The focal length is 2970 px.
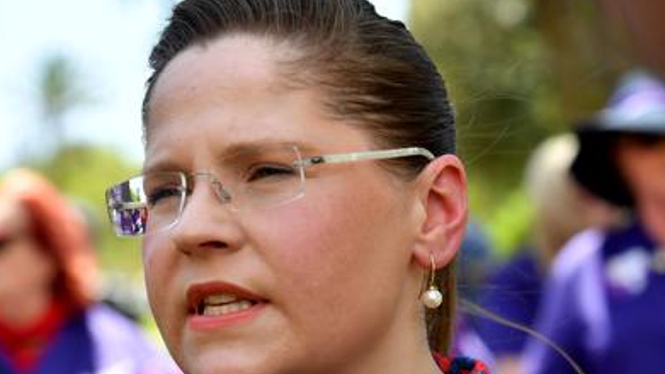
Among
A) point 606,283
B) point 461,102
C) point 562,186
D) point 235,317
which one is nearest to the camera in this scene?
point 235,317

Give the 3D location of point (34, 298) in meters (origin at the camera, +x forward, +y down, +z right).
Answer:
(10.77, 0.40, -1.08)

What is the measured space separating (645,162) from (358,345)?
22.8 feet

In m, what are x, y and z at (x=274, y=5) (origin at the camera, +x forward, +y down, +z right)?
(3.87, -0.24, -0.08)

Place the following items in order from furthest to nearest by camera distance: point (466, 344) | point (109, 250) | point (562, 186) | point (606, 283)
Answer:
point (109, 250), point (562, 186), point (606, 283), point (466, 344)

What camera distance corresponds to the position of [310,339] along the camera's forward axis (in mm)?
3559

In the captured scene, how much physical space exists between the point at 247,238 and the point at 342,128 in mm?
260

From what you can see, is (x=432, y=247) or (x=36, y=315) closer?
(x=432, y=247)

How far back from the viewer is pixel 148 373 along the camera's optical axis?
732cm

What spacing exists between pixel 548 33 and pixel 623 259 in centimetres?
195

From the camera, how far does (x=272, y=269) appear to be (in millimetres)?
3503

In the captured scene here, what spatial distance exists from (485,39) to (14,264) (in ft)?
28.8

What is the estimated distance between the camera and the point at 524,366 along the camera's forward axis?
476 inches

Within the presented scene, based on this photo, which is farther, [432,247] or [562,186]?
[562,186]

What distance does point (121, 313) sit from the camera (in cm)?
1091

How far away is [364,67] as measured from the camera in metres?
3.82

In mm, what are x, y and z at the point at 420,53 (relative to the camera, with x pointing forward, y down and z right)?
(4007, -180, 119)

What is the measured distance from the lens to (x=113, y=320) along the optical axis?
10.6 m

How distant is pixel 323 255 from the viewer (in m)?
3.54

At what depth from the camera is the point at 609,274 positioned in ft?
33.7

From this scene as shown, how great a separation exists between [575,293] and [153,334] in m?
21.6

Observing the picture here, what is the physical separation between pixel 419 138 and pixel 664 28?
2.55 meters

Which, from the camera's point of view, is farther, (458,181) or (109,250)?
(109,250)
